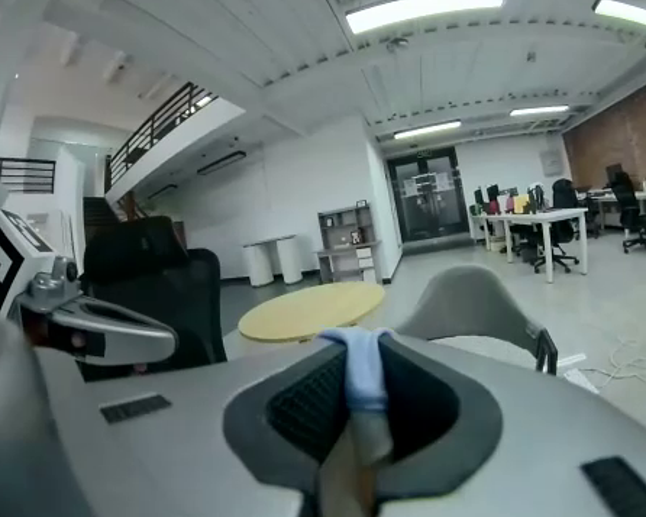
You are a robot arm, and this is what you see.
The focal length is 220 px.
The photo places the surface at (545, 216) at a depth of 1.5 m.
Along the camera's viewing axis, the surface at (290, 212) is 3.8 m out.
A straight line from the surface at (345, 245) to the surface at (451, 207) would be 2.8 m long.
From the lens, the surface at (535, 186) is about 2.3 m away.
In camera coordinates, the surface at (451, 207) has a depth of 4.3 m.
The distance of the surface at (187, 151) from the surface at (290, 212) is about 2.0 m.
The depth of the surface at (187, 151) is 3.1 m.
